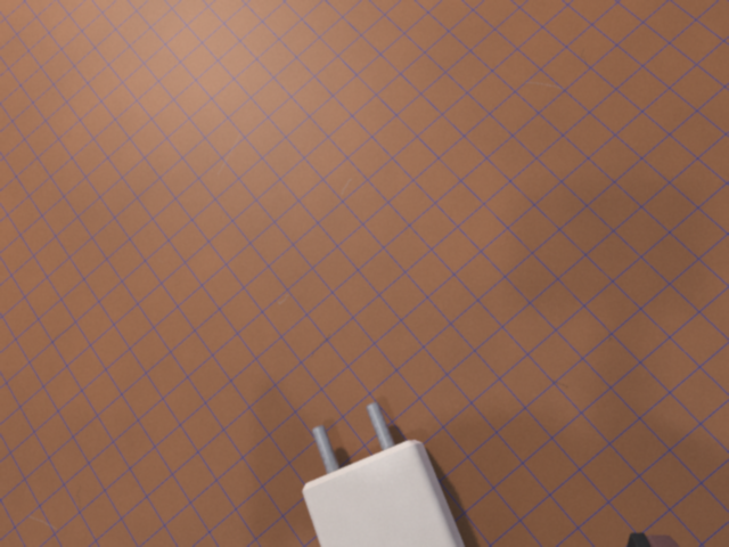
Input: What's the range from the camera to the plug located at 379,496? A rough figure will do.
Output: It's 19 cm away.
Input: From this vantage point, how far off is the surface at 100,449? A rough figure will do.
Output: Approximately 24 cm.
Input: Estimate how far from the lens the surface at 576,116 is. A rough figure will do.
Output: It's 22 cm away.
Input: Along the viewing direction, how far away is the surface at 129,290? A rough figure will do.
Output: About 25 cm from the camera.
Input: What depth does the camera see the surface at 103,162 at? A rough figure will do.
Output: The camera is 27 cm from the surface at 103,162.
